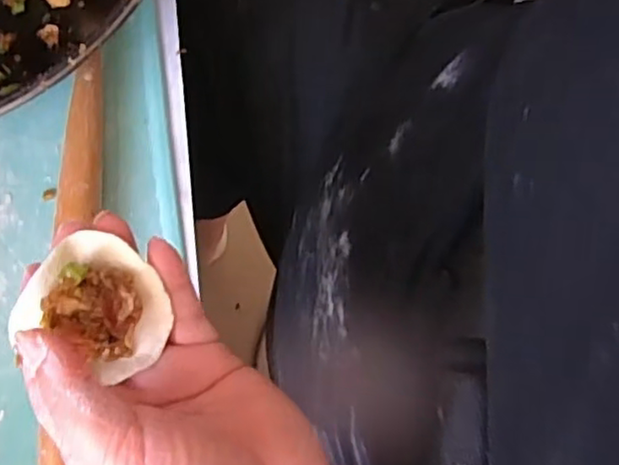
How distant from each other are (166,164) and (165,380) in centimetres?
17.4

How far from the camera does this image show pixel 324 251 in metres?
0.34

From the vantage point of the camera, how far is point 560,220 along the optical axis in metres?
0.20

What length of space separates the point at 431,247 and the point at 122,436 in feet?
0.53

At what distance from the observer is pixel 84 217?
339mm

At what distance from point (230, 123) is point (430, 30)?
14.9 cm

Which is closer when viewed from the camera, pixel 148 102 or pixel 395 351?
pixel 395 351

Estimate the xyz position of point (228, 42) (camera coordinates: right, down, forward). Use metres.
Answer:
(-0.061, -0.139, 0.487)

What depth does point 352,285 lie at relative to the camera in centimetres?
32.3

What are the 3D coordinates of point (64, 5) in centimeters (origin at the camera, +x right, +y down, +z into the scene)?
(-14.9, -13.8, 38.5)

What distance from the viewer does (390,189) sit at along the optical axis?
1.078 ft

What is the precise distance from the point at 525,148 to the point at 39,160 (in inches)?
10.66

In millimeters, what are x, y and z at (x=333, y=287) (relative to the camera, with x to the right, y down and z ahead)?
(9, 27, 331)

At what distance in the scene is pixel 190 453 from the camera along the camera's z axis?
195 millimetres

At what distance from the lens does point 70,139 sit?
35.4 cm

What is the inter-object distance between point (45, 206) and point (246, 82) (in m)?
0.18

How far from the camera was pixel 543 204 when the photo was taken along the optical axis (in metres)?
0.21

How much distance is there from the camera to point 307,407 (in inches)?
13.23

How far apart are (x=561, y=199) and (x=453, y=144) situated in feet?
0.40
